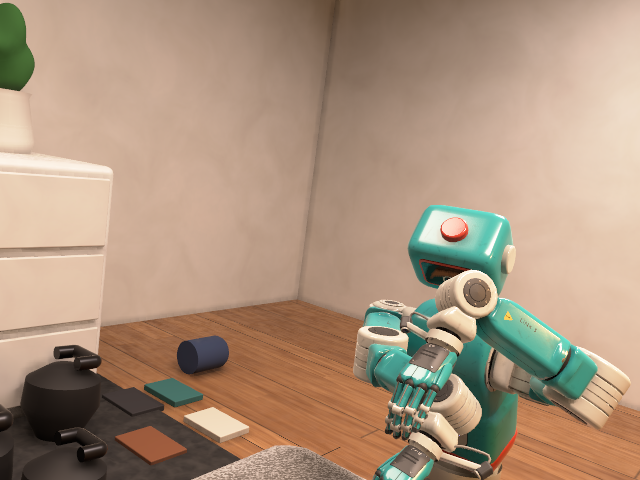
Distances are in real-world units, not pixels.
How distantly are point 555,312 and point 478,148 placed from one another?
3.549ft

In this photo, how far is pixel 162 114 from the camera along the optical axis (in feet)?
11.241

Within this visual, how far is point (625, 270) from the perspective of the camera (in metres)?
3.178

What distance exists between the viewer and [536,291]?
3479 mm

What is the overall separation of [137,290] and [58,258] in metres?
1.378

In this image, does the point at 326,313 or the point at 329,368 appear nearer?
the point at 329,368

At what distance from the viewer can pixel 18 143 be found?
2.330 metres

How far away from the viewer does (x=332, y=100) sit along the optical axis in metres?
4.407

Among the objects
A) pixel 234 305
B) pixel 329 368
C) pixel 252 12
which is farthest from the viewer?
pixel 234 305

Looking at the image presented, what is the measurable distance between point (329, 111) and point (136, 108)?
1.583 m

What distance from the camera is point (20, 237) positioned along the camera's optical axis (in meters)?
2.042

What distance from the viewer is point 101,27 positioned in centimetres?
305.6

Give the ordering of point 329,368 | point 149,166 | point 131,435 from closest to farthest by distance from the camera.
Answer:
point 131,435
point 329,368
point 149,166

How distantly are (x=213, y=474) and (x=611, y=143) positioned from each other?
300.1 cm

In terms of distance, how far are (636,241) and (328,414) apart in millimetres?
1874

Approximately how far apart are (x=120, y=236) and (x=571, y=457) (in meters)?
2.514

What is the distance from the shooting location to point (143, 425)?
2243mm

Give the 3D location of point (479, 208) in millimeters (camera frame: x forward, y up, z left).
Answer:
(3693, 195, -986)

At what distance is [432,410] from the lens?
2.435 ft

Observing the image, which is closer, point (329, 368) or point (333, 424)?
point (333, 424)

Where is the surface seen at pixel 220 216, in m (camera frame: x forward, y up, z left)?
(3.902, 0.153, 0.650)

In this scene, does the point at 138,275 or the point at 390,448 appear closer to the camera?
the point at 390,448

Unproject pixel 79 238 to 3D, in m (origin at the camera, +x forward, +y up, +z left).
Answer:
(2.208, 0.006, 0.889)
